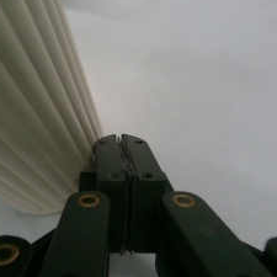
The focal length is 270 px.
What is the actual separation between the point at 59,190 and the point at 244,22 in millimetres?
134

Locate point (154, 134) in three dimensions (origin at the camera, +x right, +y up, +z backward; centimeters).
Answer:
(0.7, 0.2, -12.6)

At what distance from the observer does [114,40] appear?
0.508ft

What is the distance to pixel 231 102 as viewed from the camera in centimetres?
13.2

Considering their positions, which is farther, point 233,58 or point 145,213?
point 233,58

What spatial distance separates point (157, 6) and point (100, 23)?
36 mm

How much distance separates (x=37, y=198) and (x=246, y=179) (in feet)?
0.269

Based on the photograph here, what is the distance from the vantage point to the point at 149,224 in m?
0.075

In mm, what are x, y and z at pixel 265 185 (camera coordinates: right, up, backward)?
(49, -18, -113)

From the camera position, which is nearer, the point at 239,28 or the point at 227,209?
the point at 227,209

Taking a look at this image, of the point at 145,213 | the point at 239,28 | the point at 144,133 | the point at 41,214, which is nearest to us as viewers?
the point at 145,213

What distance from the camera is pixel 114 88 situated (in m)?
0.139

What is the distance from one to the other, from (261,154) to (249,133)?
1.0 cm

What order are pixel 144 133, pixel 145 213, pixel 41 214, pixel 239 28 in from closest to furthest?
1. pixel 145 213
2. pixel 41 214
3. pixel 144 133
4. pixel 239 28

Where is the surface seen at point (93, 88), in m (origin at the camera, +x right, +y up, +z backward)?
(-0.024, 0.027, -0.139)

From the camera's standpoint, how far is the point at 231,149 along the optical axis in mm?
121

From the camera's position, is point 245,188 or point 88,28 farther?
point 88,28

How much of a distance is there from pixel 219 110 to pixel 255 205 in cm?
4.4

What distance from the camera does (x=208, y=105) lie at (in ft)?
0.432

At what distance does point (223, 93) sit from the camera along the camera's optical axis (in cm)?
13.4

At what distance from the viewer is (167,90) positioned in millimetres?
137

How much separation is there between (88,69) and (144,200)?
0.313ft

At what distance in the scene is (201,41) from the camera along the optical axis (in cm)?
15.0
